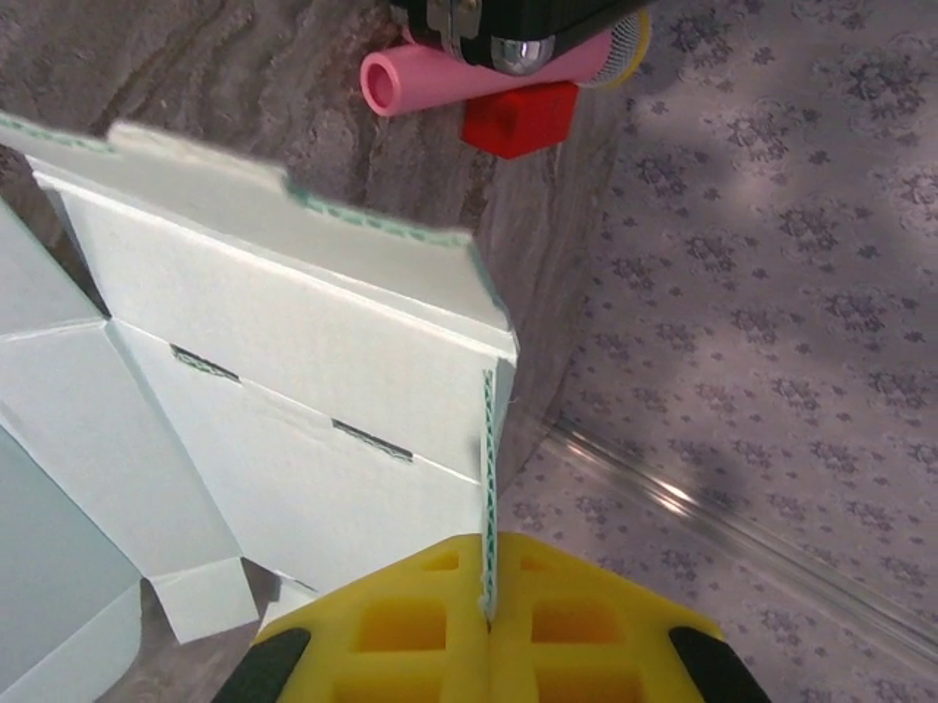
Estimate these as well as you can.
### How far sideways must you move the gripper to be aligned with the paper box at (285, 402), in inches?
1.9 inches left

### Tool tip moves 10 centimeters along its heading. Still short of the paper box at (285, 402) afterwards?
no

